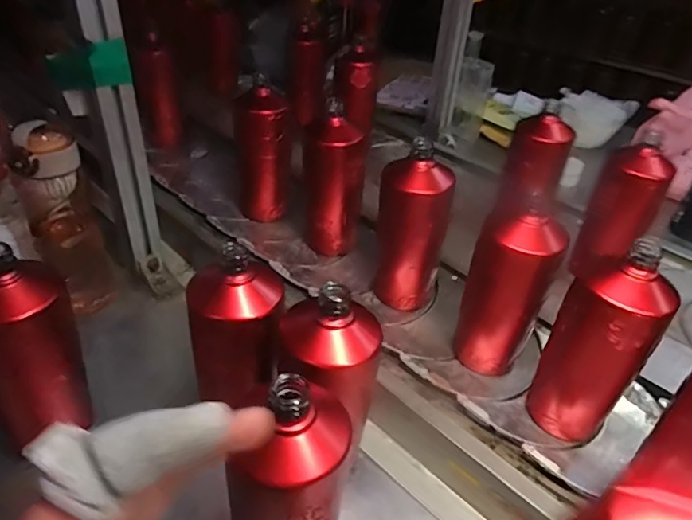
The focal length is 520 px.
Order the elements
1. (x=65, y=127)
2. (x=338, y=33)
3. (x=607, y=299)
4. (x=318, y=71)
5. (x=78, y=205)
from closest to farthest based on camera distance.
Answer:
(x=607, y=299) → (x=65, y=127) → (x=78, y=205) → (x=318, y=71) → (x=338, y=33)

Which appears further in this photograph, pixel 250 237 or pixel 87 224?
pixel 250 237

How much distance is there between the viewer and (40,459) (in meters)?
0.15

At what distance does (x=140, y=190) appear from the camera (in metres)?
0.65

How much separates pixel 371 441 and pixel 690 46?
1.75 m

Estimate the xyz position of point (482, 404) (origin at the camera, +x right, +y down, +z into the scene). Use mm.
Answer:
(141, 150, 535)

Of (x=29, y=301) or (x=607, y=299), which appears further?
(x=607, y=299)

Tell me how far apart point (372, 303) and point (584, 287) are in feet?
0.90

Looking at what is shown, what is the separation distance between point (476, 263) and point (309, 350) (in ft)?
0.73

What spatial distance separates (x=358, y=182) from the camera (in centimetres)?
71.5

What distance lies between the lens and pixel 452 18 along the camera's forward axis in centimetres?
96.4

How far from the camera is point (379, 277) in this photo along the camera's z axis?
0.67 metres

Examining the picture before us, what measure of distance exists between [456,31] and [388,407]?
760mm

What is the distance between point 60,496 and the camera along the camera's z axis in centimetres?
15.2

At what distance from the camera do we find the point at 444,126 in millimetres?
1074

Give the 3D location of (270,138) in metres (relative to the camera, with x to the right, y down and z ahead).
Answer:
(-0.106, -0.169, 0.720)

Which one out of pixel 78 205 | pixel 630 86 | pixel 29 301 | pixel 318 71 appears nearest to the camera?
pixel 29 301

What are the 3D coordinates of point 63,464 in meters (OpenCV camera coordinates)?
(-0.085, 0.062, 0.155)

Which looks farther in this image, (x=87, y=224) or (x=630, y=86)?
(x=630, y=86)

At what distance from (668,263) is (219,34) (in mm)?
1082

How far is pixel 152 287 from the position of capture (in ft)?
2.21

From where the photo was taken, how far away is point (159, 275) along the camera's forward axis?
0.69 m

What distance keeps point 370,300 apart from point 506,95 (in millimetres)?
812
